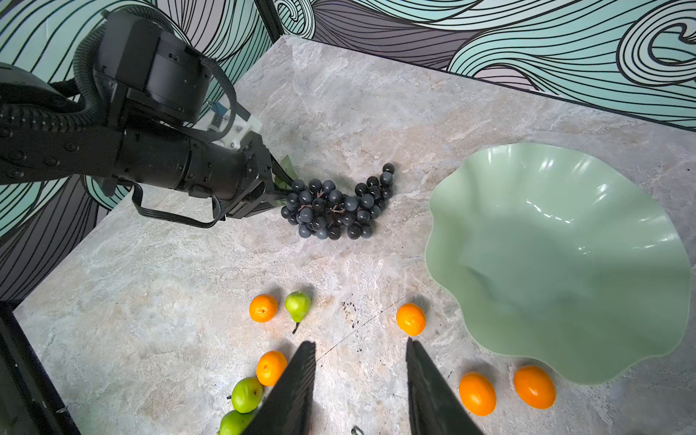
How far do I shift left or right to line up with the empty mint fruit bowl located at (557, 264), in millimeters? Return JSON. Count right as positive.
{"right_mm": 236}
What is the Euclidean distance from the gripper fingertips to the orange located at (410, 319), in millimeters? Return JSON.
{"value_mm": 186}
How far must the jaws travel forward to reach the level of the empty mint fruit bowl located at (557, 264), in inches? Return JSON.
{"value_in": 6.6}
